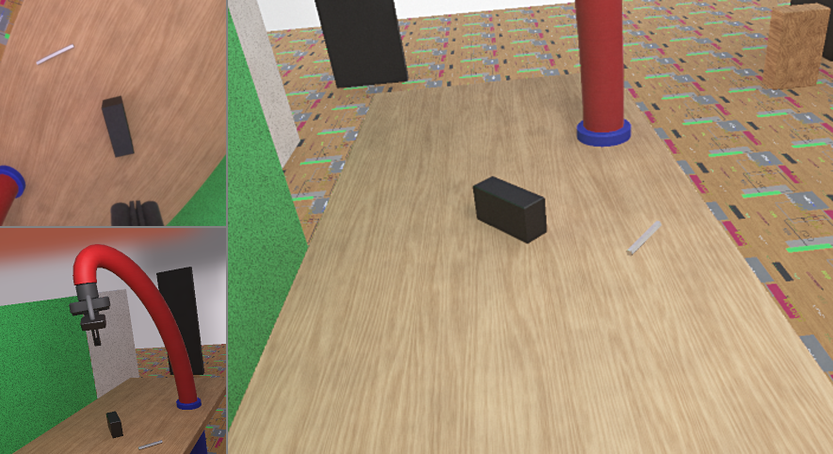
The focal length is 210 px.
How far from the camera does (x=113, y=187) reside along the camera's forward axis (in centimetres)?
44.8

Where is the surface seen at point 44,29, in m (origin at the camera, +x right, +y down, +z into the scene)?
(-0.121, -0.149, 0.336)

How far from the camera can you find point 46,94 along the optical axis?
37.5cm

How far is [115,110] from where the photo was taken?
1.089 feet

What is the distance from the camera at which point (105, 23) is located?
0.334m

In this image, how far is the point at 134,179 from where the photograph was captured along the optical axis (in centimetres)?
44.0

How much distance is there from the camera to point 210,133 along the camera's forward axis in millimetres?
403

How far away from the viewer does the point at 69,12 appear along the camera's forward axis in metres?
0.326

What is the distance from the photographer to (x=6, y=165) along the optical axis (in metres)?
0.428

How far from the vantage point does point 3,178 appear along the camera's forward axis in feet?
1.317
